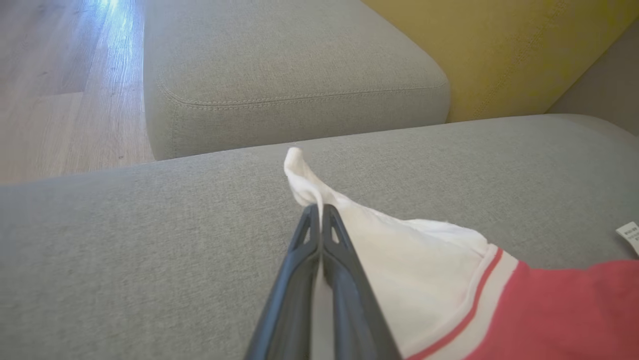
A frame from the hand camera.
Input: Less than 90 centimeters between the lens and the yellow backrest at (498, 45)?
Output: Yep.
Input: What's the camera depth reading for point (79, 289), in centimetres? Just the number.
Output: 13.4
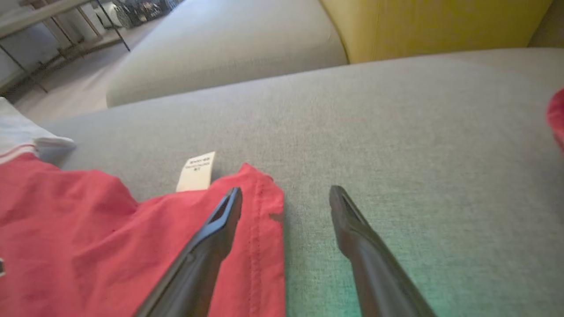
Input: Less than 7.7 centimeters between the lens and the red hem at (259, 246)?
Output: Nope.
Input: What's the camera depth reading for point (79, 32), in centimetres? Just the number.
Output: 225.0
